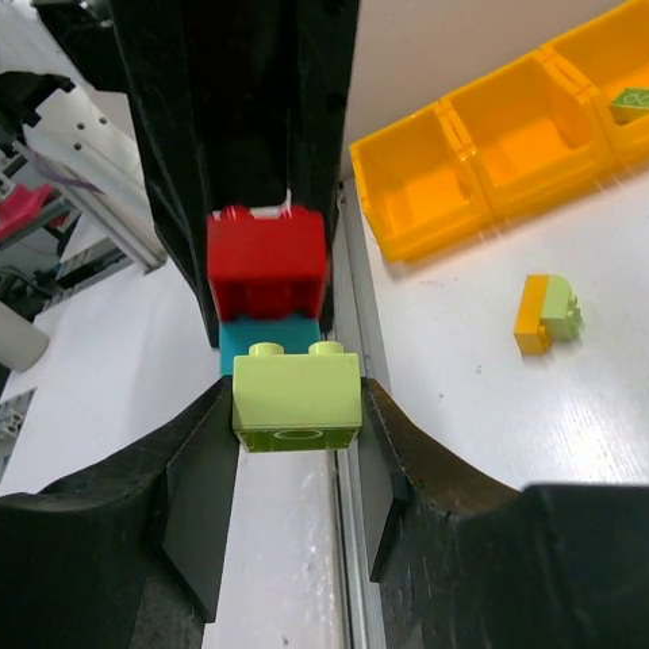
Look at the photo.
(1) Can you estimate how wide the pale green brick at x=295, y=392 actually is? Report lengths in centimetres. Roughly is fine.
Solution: Around 3 centimeters.
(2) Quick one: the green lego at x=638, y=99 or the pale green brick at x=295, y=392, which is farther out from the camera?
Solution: The green lego.
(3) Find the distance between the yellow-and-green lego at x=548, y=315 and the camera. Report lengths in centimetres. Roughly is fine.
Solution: Around 43 centimeters.
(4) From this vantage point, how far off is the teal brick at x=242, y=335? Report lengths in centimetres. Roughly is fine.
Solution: Around 17 centimeters.
